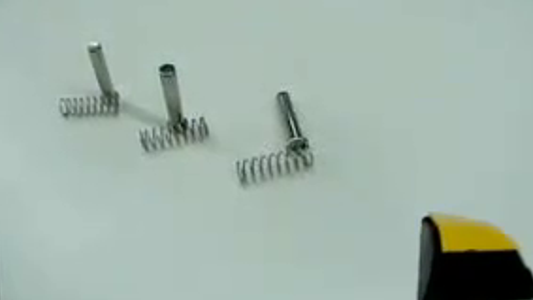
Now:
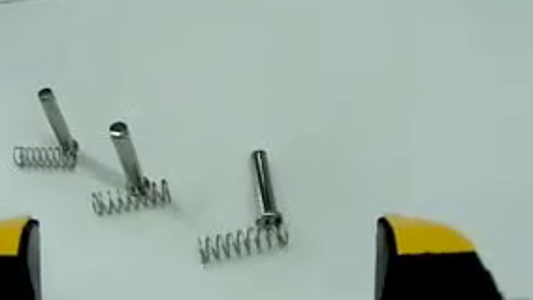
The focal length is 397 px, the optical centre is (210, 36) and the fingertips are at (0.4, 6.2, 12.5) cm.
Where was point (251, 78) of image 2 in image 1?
[270, 37]
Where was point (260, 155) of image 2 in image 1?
[284, 96]
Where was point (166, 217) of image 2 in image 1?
[204, 149]
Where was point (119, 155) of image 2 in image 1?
[165, 95]
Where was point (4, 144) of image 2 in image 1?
[51, 97]
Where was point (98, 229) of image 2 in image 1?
[144, 161]
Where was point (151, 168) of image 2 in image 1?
[189, 110]
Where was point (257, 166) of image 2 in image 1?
[281, 105]
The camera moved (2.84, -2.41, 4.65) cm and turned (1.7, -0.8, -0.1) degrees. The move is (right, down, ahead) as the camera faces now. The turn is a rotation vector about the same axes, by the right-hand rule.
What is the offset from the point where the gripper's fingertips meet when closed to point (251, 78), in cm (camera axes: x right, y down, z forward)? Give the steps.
Match in image 1: (270, 37)
Lens distortion: small
Corrected for the turn = (270, 37) rotated by (-1.7, 0.8, 0.1) degrees = (276, 49)
Shift in y = 49 - 78 = -29 px
Pixels from centre = 49 - 36 = 13 px
Depth = (focal length × move down - pixels from centre × move ahead) / shift = (397 × (-2.41) - 13 × 4.65) / (-29) = (-956.77 - 60.45) / (-29) = -1017.22 / (-29) = 35.1 cm
Right of the camera = (x - centre x) × depth / focal length = (251 - 210) × 35.1 / 397 = 3.6 cm
Down from the camera = (y - centre y) × depth / focal length = (78 - 36) × 35.1 / 397 = 3.7 cm
From the fingertips = (right, down, depth) - fingertips = (3.6, 3.7, 35.1) - (0.4, 6.2, 12.5) = (3.2, -2.5, 22.6) cm
Between the fingers? no
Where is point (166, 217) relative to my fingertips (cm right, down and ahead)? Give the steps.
Match in image 1: (204, 149)
Lens distortion: too large to triangulate
Depth ≈ 23.3 cm
Right of the camera ≈ -2.8 cm
Down from the camera ≈ 11.6 cm
From the fingertips = (right, down, depth) - fingertips = (-2.8, 11.6, 23.3) - (0.4, 6.2, 12.5) = (-3.2, 5.4, 10.8) cm
Between the fingers? no
